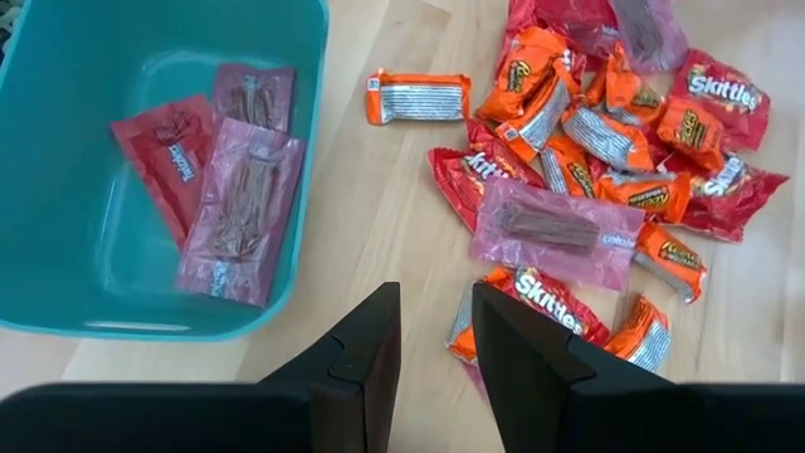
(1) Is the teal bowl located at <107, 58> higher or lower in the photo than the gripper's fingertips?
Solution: higher
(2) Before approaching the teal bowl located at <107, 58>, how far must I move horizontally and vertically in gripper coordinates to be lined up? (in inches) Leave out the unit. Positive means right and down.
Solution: (-7.6, -2.8)
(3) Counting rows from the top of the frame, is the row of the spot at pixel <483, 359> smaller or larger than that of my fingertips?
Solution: larger
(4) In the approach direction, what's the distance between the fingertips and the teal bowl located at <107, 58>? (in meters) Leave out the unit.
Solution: 0.171
